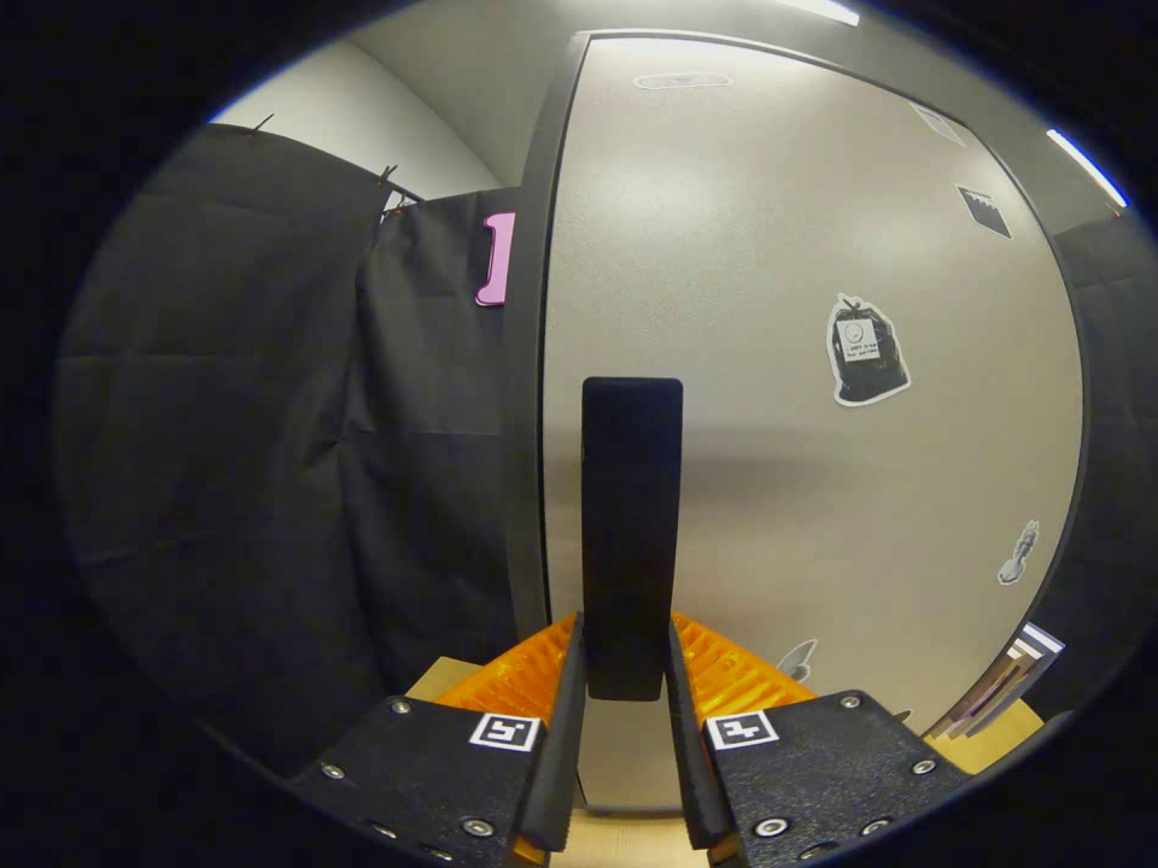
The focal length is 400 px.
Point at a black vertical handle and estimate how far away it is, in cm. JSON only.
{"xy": [629, 402], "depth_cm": 11.0}
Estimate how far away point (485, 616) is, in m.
0.881
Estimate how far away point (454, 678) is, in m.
0.569
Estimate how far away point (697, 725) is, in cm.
6.7
